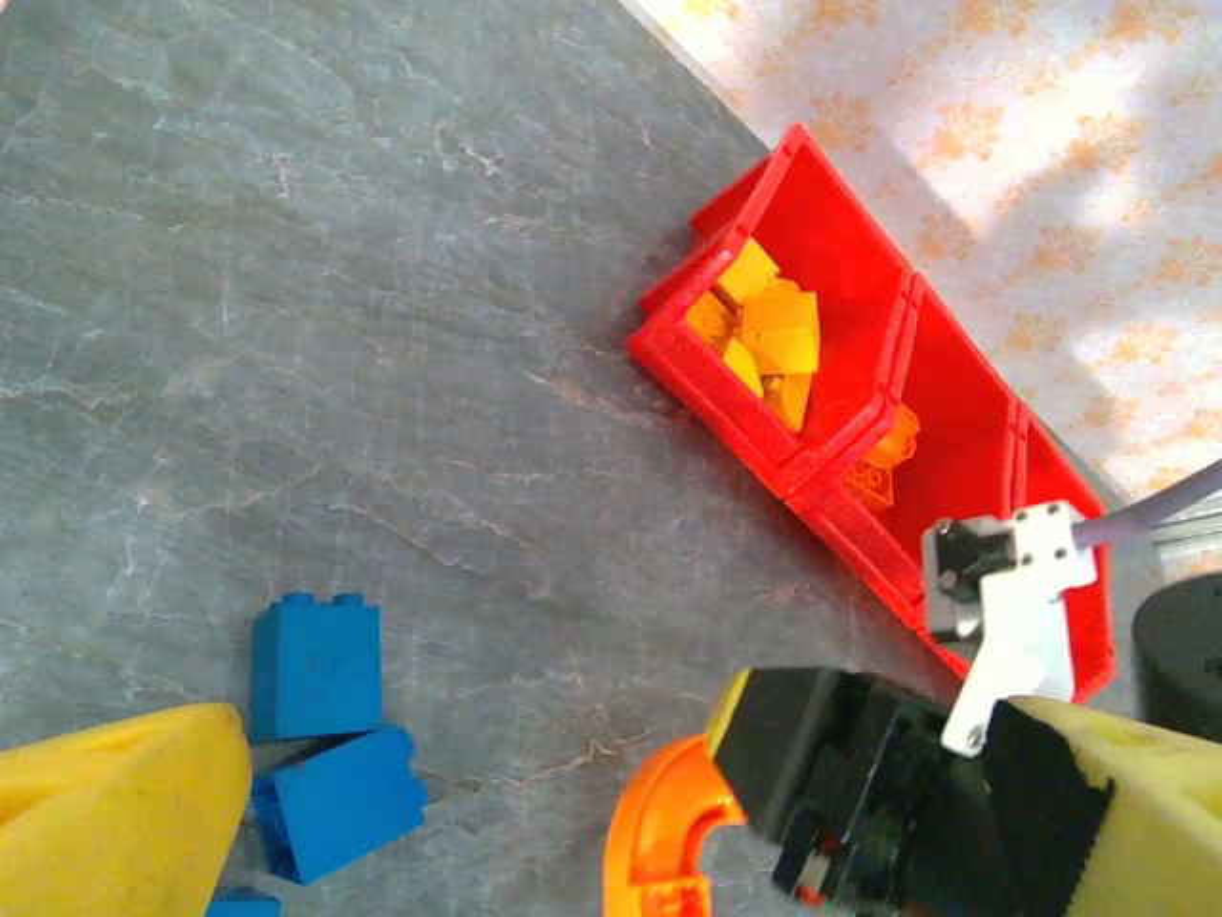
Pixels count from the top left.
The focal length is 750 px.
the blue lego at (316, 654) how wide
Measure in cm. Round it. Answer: 4 cm.
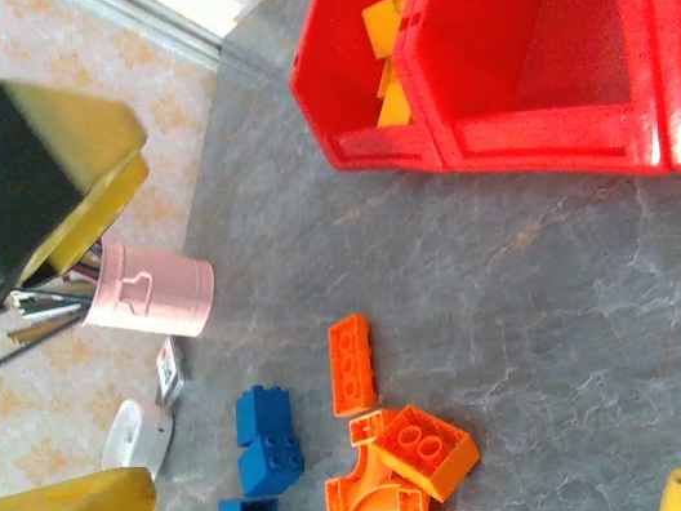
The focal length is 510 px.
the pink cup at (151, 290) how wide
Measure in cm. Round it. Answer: 11 cm.
